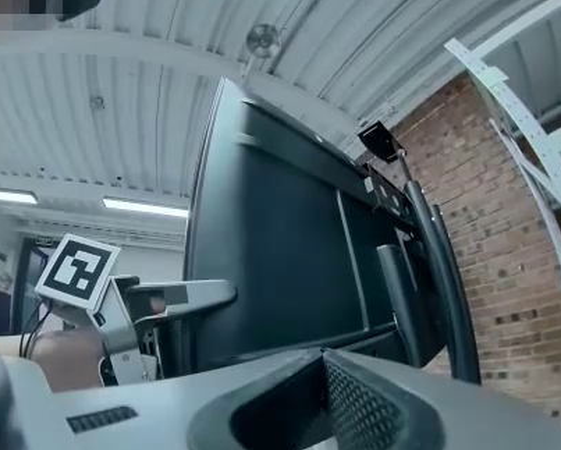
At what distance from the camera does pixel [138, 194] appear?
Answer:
about 271 cm
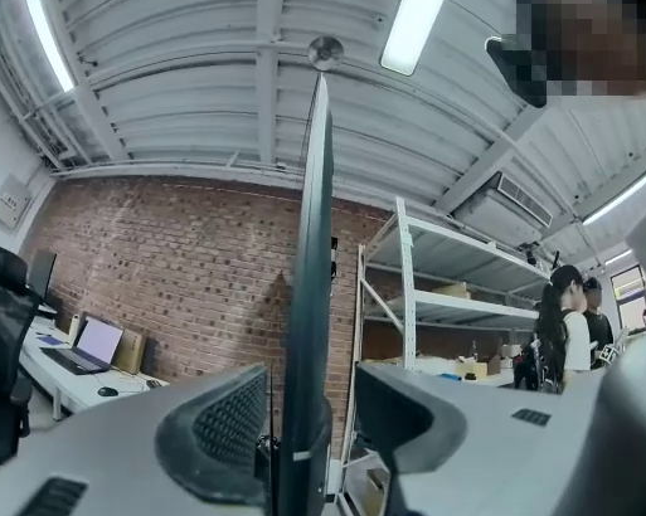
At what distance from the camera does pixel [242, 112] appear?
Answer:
about 141 cm
